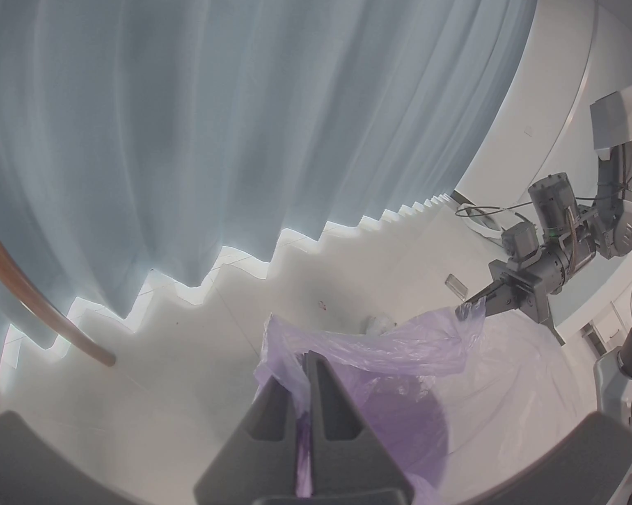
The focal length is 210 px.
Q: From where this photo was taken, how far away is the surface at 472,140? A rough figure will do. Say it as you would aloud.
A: one hundred twenty-five centimetres
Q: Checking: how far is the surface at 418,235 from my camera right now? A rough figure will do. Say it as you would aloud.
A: one hundred six centimetres
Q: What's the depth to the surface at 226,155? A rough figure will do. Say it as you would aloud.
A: thirty-seven centimetres
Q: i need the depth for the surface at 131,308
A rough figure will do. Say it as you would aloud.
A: thirty-six centimetres
